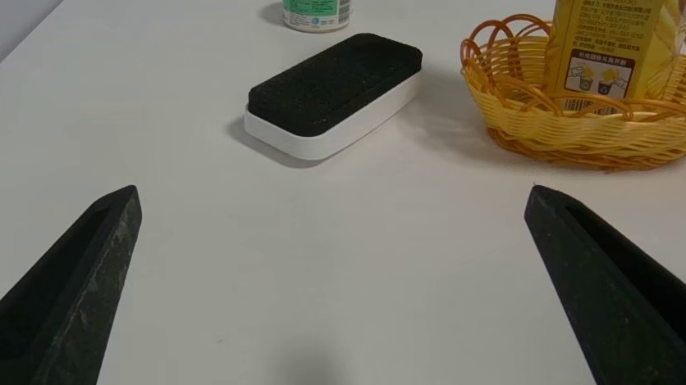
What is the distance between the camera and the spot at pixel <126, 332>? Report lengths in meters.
~0.217 meters

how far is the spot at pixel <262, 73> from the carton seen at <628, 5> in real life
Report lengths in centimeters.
~24.0 centimeters

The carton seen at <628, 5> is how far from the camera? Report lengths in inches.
~11.3 inches

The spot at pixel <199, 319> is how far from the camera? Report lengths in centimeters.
~22.6 centimeters

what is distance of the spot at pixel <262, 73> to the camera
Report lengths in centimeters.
~40.9 centimeters

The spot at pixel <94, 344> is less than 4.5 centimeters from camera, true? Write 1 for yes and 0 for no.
0

